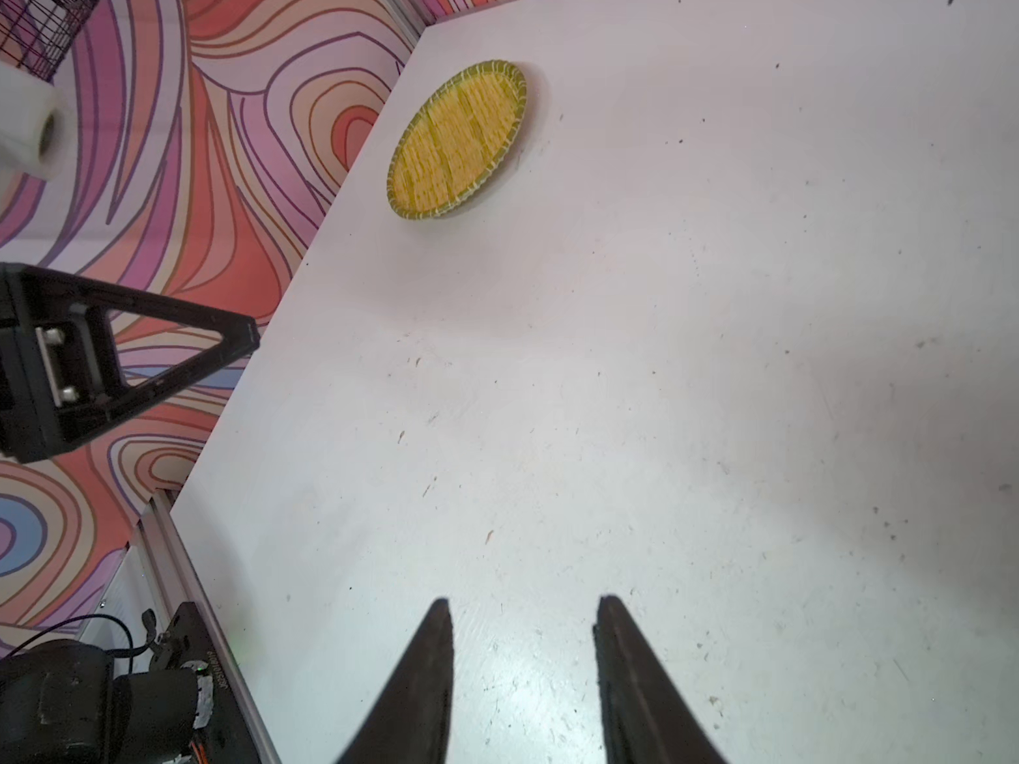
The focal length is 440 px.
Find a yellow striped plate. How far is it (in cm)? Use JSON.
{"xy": [460, 137], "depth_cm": 46.4}
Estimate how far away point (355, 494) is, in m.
0.38
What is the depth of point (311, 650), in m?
0.34
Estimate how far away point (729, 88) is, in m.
0.32
